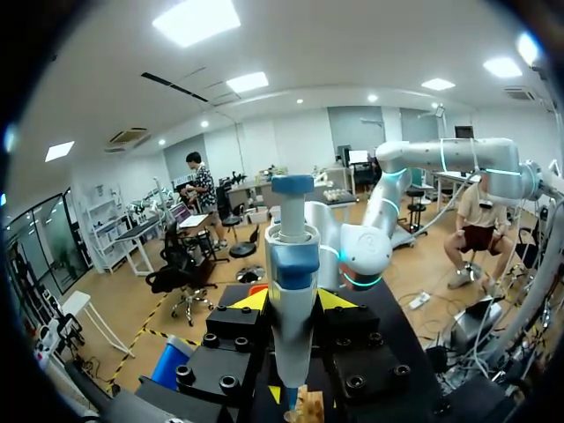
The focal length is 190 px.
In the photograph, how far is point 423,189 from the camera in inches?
75.93

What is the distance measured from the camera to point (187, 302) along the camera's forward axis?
62.35 inches

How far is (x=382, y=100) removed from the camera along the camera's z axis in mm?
3775

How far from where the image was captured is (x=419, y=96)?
2.921 meters

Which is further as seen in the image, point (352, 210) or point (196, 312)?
point (352, 210)

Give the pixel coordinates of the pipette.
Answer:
[291,256]

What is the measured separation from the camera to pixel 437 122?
4333mm

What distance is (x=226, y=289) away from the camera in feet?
2.561

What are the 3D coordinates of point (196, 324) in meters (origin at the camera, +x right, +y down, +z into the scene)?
(-0.909, 1.014, 1.444)

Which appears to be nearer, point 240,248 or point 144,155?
point 240,248

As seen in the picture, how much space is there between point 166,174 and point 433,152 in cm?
671.6

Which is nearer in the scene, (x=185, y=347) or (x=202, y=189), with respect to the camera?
(x=185, y=347)

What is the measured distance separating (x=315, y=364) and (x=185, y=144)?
245.99 inches

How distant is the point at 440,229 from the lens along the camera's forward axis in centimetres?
224.4

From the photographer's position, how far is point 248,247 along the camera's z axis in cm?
206.2

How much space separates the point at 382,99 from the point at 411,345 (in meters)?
5.116

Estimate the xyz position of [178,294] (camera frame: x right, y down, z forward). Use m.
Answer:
(-1.404, 0.933, 1.902)

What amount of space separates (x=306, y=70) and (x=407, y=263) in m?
3.085
